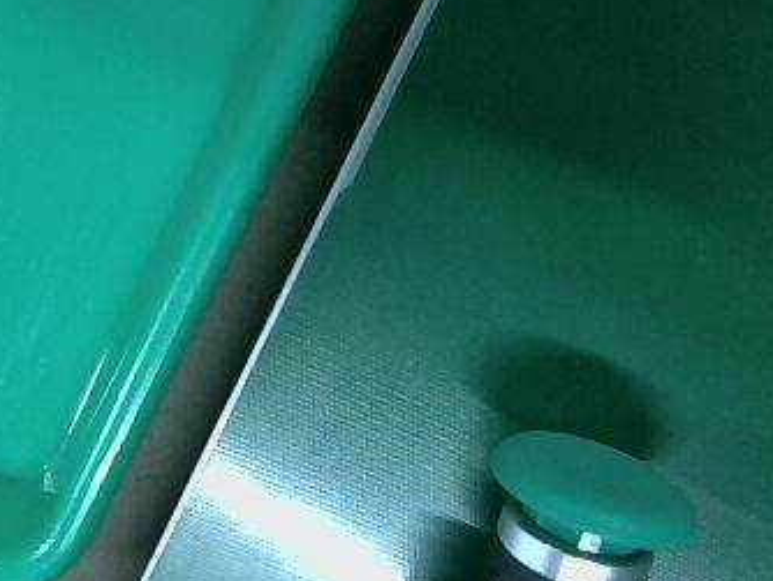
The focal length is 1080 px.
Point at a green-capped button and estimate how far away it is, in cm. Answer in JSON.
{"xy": [600, 498], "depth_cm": 19.2}
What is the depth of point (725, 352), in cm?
21.2
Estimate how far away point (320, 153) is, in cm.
27.1
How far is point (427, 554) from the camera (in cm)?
21.9
